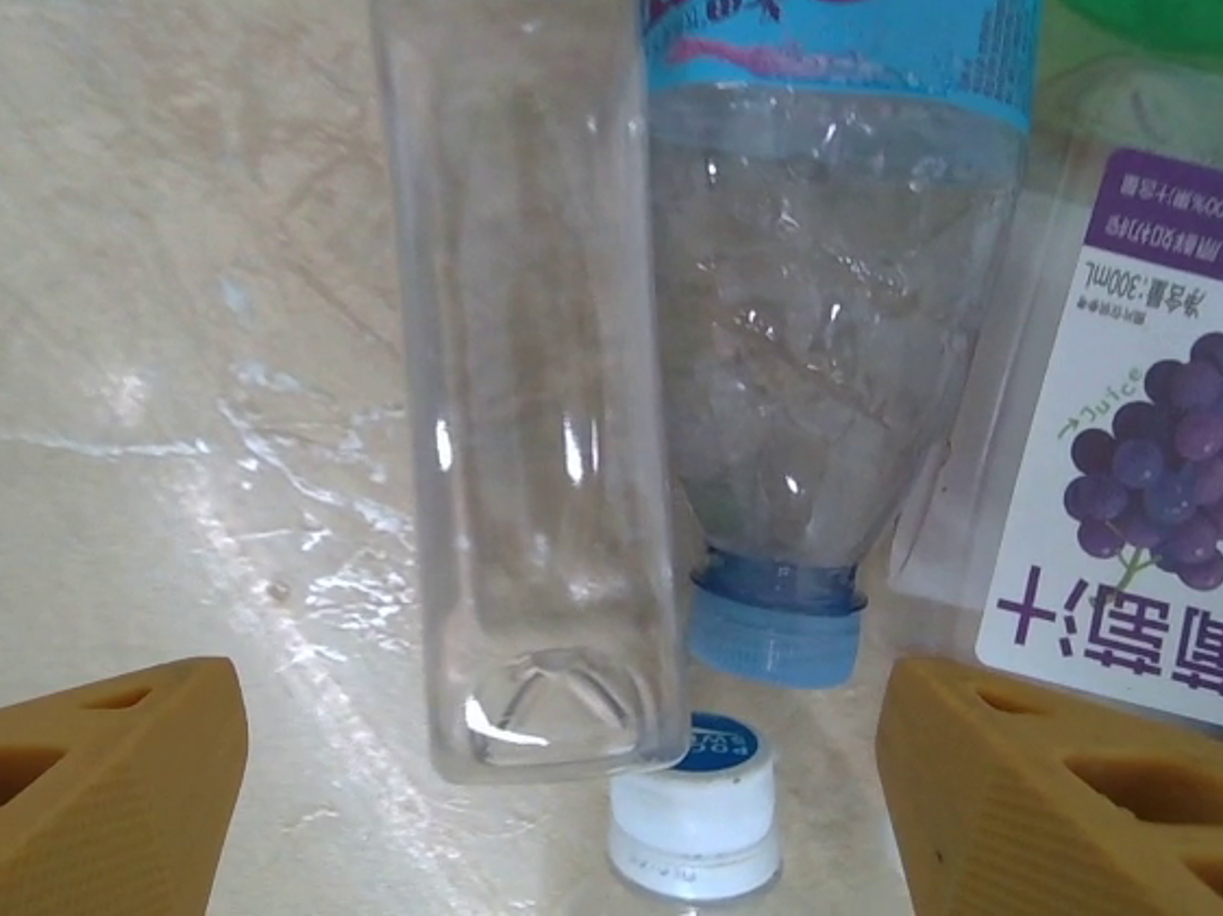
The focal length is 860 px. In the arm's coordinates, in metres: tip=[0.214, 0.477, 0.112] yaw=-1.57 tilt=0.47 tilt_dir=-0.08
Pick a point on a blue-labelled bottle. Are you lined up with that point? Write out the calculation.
Blue-labelled bottle: pixel (834, 307)
Spot straight below the gripper: (553, 608)
Gap right in the picture: about 0.050 m
Gap up in the picture: about 0.049 m
Picture right, in the arm's axes = (cos(yaw), sin(yaw)) = (cos(-1.57), sin(-1.57)) = (0.001, -1.000)
Picture up, in the arm's axes = (-sin(yaw), cos(yaw)) = (1.000, 0.001)
Move = gap right * picture right + gap up * picture up = 0.050 * (0.001, -1.000) + 0.049 * (1.000, 0.001) = (0.049, -0.050) m
Goal = tip + move = (0.214, 0.477) + (0.049, -0.050) = (0.263, 0.427) m
Distance to move = sqrt(0.049^2 + (-0.050)^2) = 0.070 m
Lined up (within 0.02 m)? 0.070 >= 0.02, so no
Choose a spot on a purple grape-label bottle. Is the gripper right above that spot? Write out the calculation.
Purple grape-label bottle: pixel (1139, 462)
Spot straight below the gripper: (553, 608)
Gap right in the picture: about 0.102 m
Gap up in the picture: about 0.022 m
Picture right, in the arm's axes = (cos(yaw), sin(yaw)) = (cos(-1.57), sin(-1.57)) = (0.001, -1.000)
Picture up, in the arm's axes = (-sin(yaw), cos(yaw)) = (1.000, 0.001)
Move = gap right * picture right + gap up * picture up = 0.102 * (0.001, -1.000) + 0.022 * (1.000, 0.001) = (0.022, -0.102) m
Goal = tip + move = (0.214, 0.477) + (0.022, -0.102) = (0.236, 0.375) m
Distance to move = sqrt(0.022^2 + (-0.102)^2) = 0.104 m
Lined up (within 0.02 m)? 0.104 >= 0.02, so no
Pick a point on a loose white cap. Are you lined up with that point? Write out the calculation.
Loose white cap: pixel (693, 810)
Spot straight below the gripper: (553, 608)
Gap right in the picture: about 0.024 m
Gap up in the picture: about -0.038 m
Picture right, in the arm's axes = (cos(yaw), sin(yaw)) = (cos(-1.57), sin(-1.57)) = (0.001, -1.000)
Picture up, in the arm's axes = (-sin(yaw), cos(yaw)) = (1.000, 0.001)
Move = gap right * picture right + gap up * picture up = 0.024 * (0.001, -1.000) + (-0.038) * (1.000, 0.001) = (-0.038, -0.024) m
Goal = tip + move = (0.214, 0.477) + (-0.038, -0.024) = (0.176, 0.453) m
Distance to move = sqrt((-0.038)^2 + (-0.024)^2) = 0.045 m
Lined up (within 0.02 m)? 0.045 >= 0.02, so no
